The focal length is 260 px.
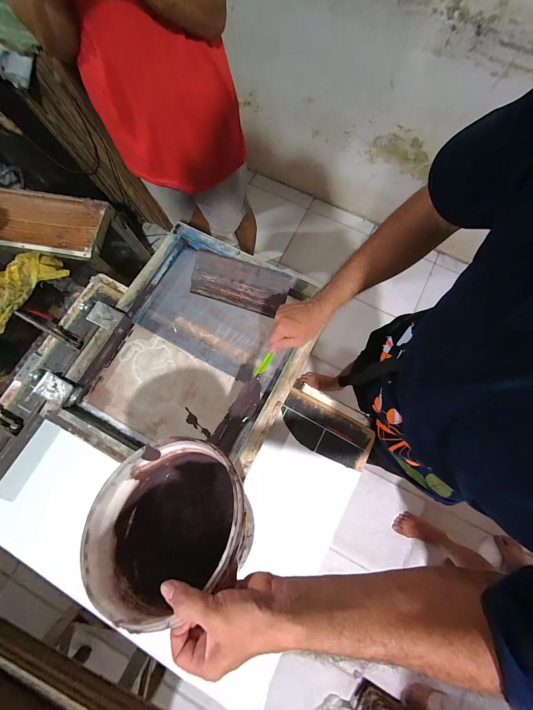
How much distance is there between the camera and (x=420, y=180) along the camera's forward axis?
1170 millimetres

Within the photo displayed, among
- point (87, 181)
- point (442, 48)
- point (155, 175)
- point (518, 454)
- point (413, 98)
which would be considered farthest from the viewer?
point (87, 181)

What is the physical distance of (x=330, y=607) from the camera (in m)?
0.26

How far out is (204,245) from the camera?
67.2 cm

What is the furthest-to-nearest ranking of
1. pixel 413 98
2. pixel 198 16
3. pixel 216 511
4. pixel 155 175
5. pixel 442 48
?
pixel 413 98 > pixel 442 48 > pixel 155 175 > pixel 198 16 > pixel 216 511

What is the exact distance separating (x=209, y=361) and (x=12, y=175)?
1715mm

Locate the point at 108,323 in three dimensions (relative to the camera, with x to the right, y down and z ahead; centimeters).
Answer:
(-37.5, -7.5, 61.3)

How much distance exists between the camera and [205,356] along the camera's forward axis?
640 mm

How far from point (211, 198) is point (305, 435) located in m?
0.78

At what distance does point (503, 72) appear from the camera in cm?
81.2

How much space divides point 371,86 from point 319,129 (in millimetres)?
277

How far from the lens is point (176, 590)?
0.874 feet

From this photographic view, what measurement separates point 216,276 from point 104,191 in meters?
1.29

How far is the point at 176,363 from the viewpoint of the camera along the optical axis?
24.98 inches

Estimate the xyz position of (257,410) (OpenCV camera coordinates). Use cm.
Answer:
(-2.1, 13.3, 61.8)

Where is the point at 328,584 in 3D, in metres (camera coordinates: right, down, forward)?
(0.068, 0.254, 0.285)

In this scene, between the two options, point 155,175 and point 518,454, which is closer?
point 518,454

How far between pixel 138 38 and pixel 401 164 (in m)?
1.14

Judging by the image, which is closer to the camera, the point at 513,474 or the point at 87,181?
the point at 513,474

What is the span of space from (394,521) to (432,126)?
1718 mm

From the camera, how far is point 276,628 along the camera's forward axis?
24.5 cm

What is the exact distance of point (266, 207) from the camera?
170.7cm

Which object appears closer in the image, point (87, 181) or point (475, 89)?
point (475, 89)
